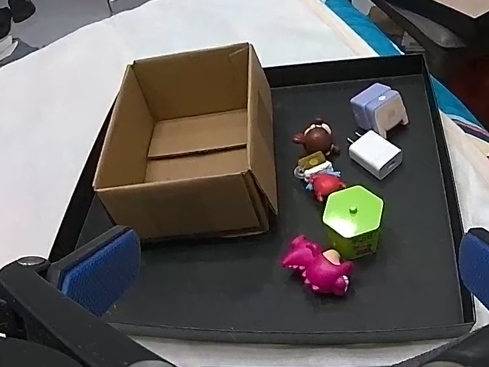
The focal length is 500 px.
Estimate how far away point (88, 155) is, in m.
0.63
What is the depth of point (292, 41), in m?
0.74
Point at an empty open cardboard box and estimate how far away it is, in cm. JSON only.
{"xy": [187, 151], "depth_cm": 58.4}
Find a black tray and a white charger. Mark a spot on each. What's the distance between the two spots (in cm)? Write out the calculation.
Black tray: at (391, 297), depth ~ 43.0 cm
White charger: at (375, 154), depth ~ 52.7 cm
Offset in the image plane ~ 12.5 cm
Depth offset = 52.7 - 43.0 = 9.7 cm
Straight-line distance = sqrt(offset in the image plane**2 + depth offset**2) = sqrt(12.5**2 + 9.7**2) = 15.8 cm
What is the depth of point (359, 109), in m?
0.56
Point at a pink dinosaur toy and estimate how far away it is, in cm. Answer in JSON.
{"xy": [319, 264], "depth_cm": 42.9}
